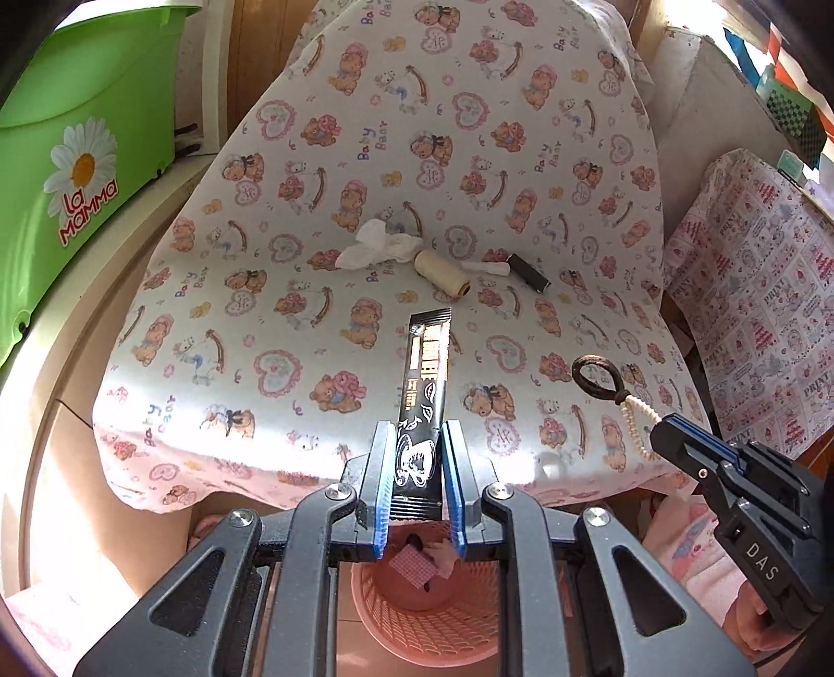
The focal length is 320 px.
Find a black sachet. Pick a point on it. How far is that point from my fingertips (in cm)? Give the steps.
Where the fingertips would meet: pixel (414, 431), depth ≈ 13.1 cm
Black sachet: pixel (424, 416), depth ≈ 12.7 cm
Ahead = object depth − fingertip depth = 12.7 − 13.1 = -0.4 cm
Right of the fingertips ≈ 0.4 cm
Down from the fingertips ≈ -0.7 cm
Straight-line distance = √(ahead² + right² + down²) = √((-0.4)² + 0.4² + (-0.7)²) = 0.9 cm
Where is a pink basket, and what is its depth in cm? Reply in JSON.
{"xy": [411, 619], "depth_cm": 37.8}
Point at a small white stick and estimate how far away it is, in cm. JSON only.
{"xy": [487, 268], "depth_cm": 30.0}
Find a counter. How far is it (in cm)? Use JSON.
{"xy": [292, 312], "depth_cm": 22.8}
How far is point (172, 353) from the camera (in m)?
0.18
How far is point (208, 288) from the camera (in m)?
0.23
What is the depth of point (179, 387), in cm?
16.9
